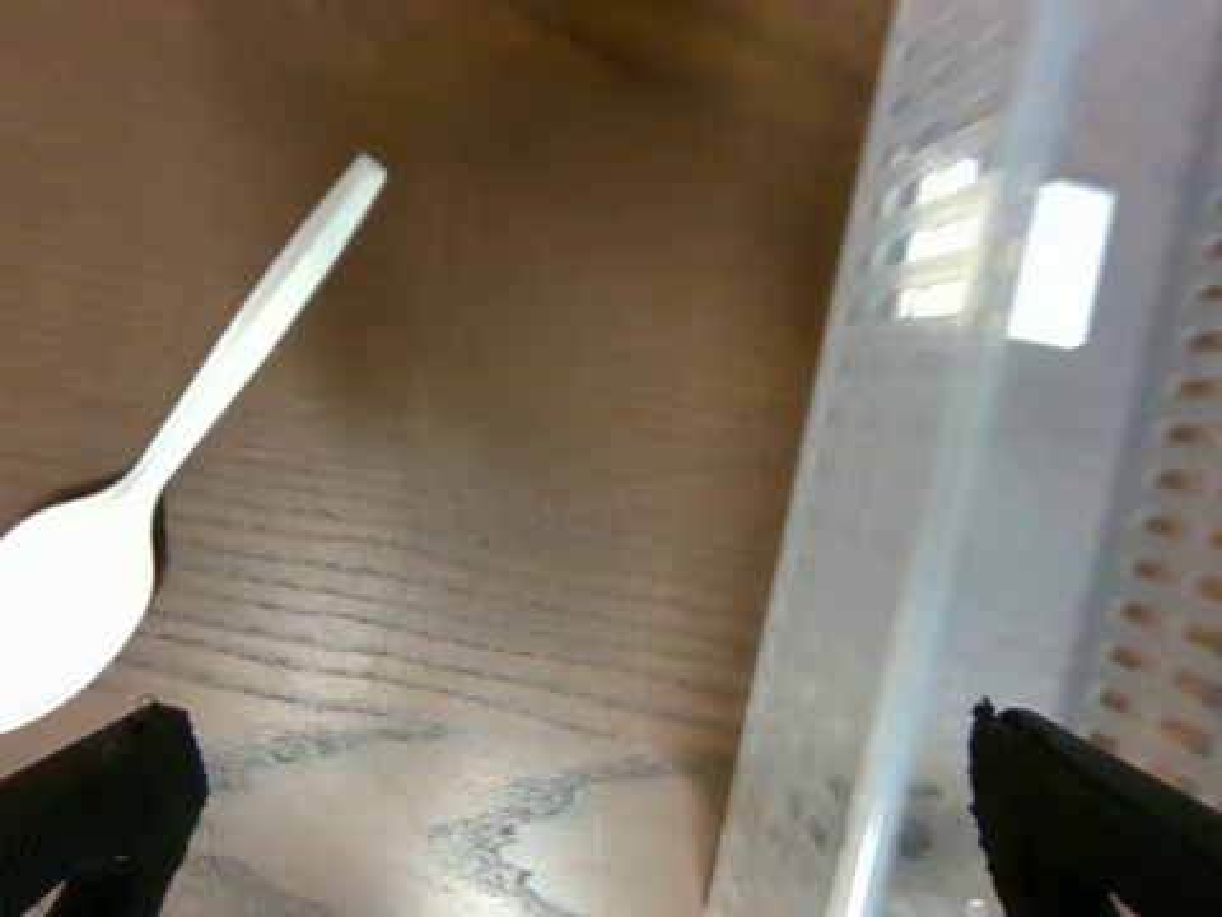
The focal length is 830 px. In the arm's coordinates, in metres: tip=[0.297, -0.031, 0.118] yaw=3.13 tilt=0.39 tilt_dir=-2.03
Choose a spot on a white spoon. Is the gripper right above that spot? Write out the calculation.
White spoon: at (52, 599)
Going straight down, the gripper lands at: (486, 532)
Offset right in the image ≈ -0.111 m
Offset up in the image ≈ -0.014 m
Image right, in the arm's axes = (cos(yaw), sin(yaw)) = (cos(3.13), sin(3.13)) = (-1.000, 0.012)
Image up, in the arm's axes = (-sin(yaw), cos(yaw)) = (-0.012, -1.000)
Move = offset right * image right + offset up * image up = -0.111 * (-1.000, 0.012) + (-0.014) * (-0.012, -1.000) = (0.111, 0.013) m
New position = tip + move = (0.297, -0.031) + (0.111, 0.013) = (0.408, -0.018) m
Distance to move = sqrt(0.111^2 + 0.013^2) = 0.112 m
Lined up (within 0.02 m)? 0.112 >= 0.02, so no
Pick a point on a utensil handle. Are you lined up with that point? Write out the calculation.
Utensil handle: at (301, 266)
Going straight down, the gripper lands at: (486, 532)
Offset right in the image ≈ -0.047 m
Offset up in the image ≈ 0.070 m
Image right, in the arm's axes = (cos(yaw), sin(yaw)) = (cos(3.13), sin(3.13)) = (-1.000, 0.012)
Image up, in the arm's axes = (-sin(yaw), cos(yaw)) = (-0.012, -1.000)
Move = offset right * image right + offset up * image up = -0.047 * (-1.000, 0.012) + 0.070 * (-0.012, -1.000) = (0.046, -0.071) m
New position = tip + move = (0.297, -0.031) + (0.046, -0.071) = (0.343, -0.102) m
Distance to move = sqrt(0.046^2 + (-0.071)^2) = 0.085 m
Lined up (within 0.02 m)? 0.085 >= 0.02, so no
